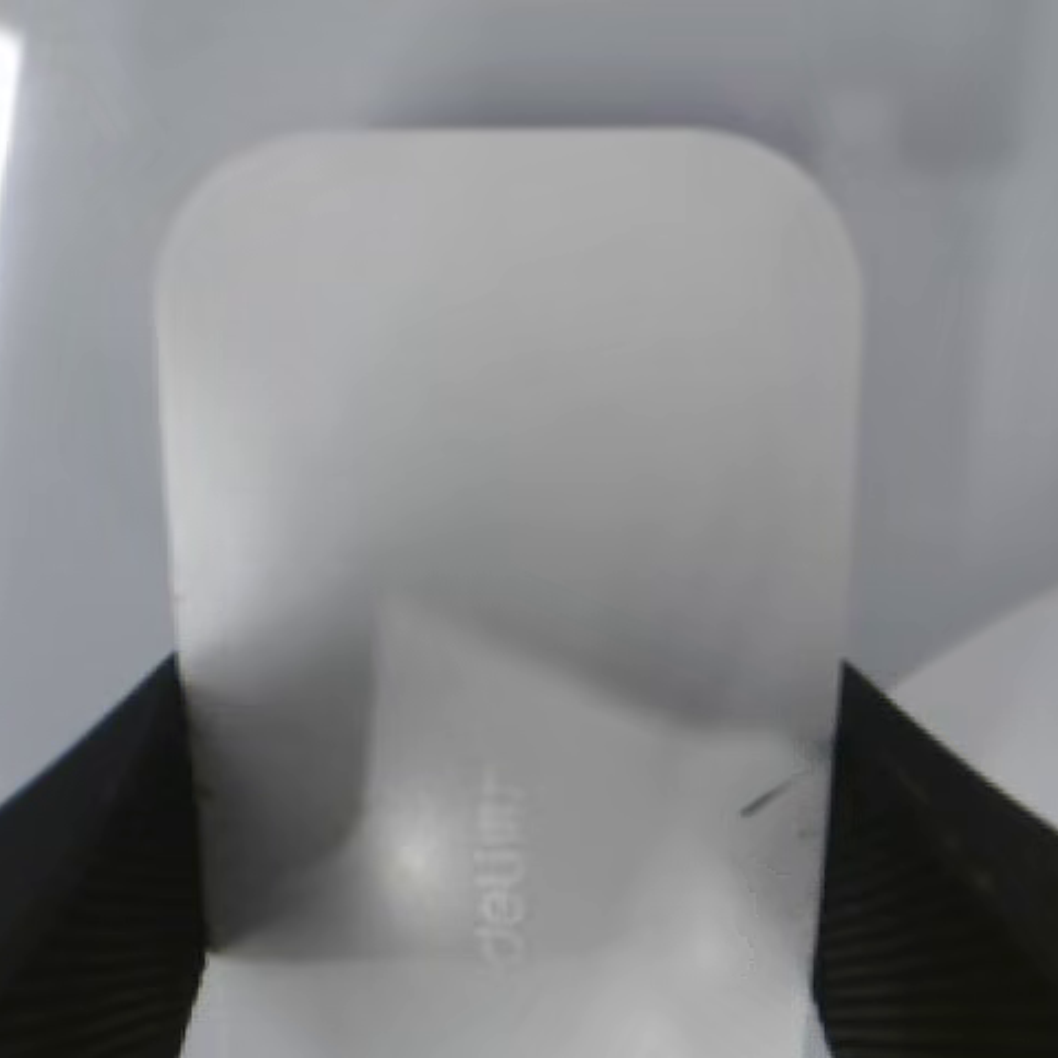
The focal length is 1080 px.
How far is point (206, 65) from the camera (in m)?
0.112
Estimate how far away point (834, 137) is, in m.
0.106
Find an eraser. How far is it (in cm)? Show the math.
Position in the image: (505, 486)
Endpoints: (173, 594), (845, 594)
Apparent span = 845 - 173 = 672 px
True span ≈ 6.1 cm
Depth = focal length * true span / apparent span = 1080 * 6.1 / 672 = 9.8 cm
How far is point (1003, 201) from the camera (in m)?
0.106
